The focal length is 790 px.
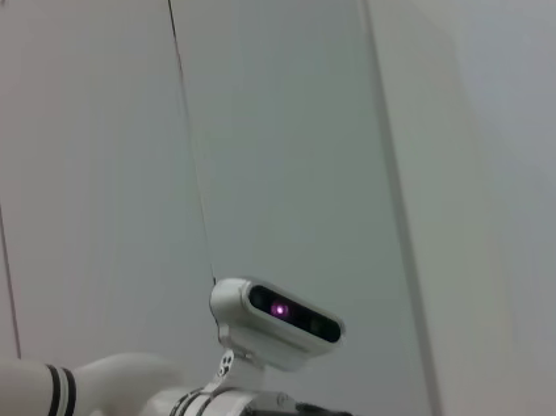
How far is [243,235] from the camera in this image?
1.32 meters

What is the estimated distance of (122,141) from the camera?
53.03 inches

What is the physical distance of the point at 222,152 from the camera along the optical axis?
4.391 feet

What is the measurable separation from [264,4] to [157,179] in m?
0.35

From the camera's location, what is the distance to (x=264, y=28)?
53.88 inches

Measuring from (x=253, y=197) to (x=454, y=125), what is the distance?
40.4cm

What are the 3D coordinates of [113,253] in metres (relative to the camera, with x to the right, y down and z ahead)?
(-0.268, 0.076, 1.319)

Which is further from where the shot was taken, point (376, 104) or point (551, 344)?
point (376, 104)

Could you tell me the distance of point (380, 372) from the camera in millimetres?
1275

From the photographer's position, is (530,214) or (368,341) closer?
(530,214)

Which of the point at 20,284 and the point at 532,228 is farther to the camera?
the point at 20,284

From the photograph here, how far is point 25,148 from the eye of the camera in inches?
53.15

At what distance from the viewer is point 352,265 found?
51.25 inches

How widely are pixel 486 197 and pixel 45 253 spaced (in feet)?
2.40

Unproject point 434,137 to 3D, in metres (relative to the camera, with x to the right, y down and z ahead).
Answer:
(0.221, -0.101, 1.117)

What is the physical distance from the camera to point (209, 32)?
1371 millimetres

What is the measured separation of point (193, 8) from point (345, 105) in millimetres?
307

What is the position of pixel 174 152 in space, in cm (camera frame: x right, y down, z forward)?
(-17.2, -9.2, 134.1)

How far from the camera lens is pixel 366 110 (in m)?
1.34

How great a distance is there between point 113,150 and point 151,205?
11.3cm

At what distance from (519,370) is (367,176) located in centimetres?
46.9
